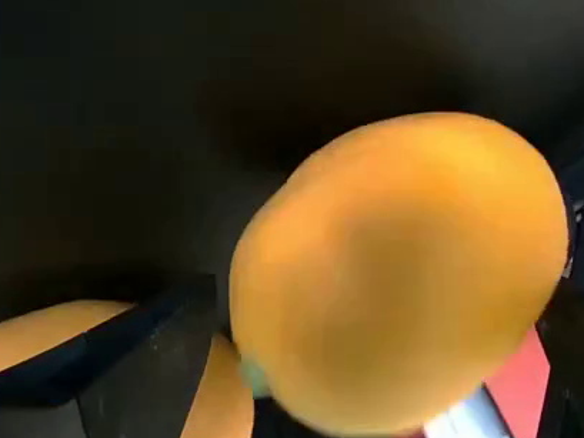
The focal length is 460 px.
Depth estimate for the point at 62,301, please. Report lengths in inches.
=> 4.9 inches.
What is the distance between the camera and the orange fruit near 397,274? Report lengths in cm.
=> 8.0 centimetres.
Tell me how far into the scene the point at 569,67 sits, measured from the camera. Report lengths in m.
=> 0.107 metres.
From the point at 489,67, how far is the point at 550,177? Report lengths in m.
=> 0.028 metres.
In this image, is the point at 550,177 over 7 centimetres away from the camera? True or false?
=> True.
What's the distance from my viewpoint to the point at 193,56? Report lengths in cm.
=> 7.7 centimetres.
